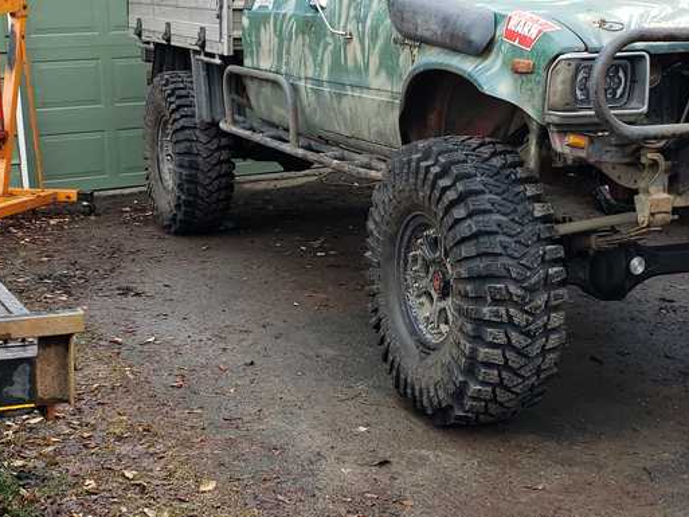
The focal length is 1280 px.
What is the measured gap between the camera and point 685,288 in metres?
7.59

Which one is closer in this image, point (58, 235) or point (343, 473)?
point (343, 473)

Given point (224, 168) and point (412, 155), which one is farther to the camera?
point (224, 168)

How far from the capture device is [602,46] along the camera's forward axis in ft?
15.2

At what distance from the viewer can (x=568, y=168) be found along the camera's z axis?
17.6ft

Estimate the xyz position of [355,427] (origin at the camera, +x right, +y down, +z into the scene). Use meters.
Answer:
(0.04, 0.70, 5.33)

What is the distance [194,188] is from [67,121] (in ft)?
7.12

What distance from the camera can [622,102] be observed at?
4.71 metres

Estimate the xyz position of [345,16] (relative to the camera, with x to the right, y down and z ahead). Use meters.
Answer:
(0.01, -1.17, 6.21)

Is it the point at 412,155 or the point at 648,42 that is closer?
the point at 648,42

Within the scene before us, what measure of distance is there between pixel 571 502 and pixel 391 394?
130 centimetres

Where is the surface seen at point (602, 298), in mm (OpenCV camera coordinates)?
(1090, 170, 5410)

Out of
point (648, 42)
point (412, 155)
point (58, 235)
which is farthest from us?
point (58, 235)

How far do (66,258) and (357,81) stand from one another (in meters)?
2.96

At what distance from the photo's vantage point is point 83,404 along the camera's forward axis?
554cm

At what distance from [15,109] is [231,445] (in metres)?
4.53

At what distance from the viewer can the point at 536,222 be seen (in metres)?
4.89

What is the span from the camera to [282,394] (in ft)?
18.8

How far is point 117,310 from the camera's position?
7067 millimetres

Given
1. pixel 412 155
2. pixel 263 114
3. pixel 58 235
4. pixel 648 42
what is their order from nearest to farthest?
1. pixel 648 42
2. pixel 412 155
3. pixel 263 114
4. pixel 58 235

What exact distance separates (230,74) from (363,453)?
334 centimetres

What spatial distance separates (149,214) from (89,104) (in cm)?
116

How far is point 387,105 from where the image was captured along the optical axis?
5.95 meters
